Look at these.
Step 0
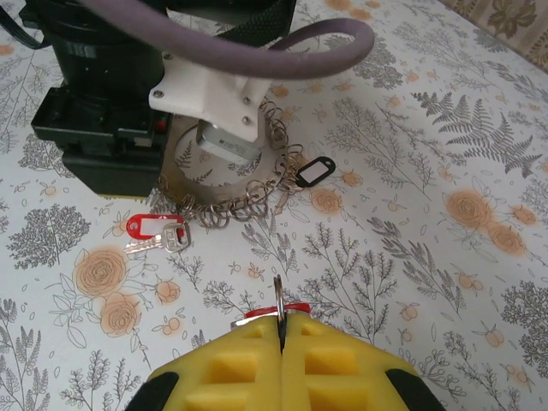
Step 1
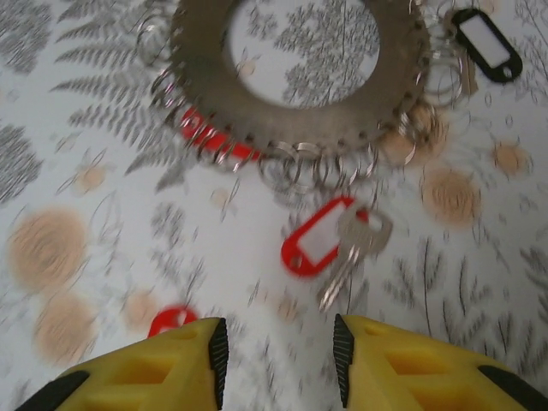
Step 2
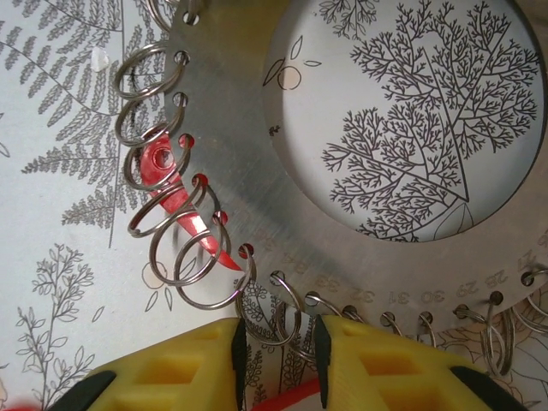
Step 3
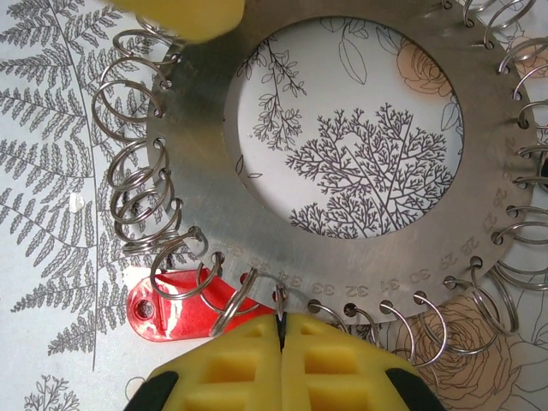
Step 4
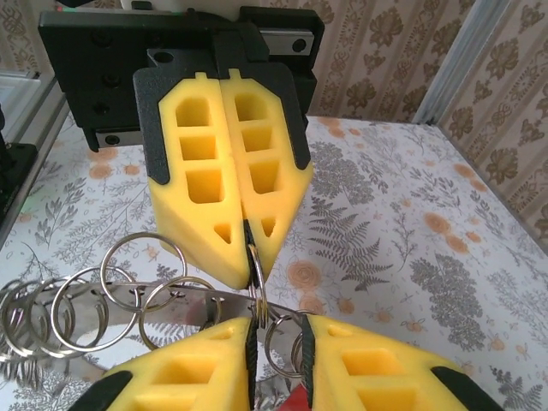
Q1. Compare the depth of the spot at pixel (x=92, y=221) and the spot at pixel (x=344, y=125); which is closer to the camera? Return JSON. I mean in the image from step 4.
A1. {"estimate": "spot at pixel (x=92, y=221)"}

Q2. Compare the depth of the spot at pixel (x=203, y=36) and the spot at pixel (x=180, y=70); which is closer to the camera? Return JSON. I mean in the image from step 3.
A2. {"estimate": "spot at pixel (x=203, y=36)"}

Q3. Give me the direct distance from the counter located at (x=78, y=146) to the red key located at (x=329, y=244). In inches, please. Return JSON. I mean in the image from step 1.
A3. {"estimate_in": 5.6}

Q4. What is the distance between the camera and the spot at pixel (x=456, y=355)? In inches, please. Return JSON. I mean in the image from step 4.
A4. {"estimate_in": 13.8}

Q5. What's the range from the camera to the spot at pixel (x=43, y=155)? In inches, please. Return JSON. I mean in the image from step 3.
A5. {"estimate_in": 4.8}

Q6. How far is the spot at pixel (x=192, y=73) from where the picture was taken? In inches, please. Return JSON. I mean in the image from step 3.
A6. {"estimate_in": 5.0}

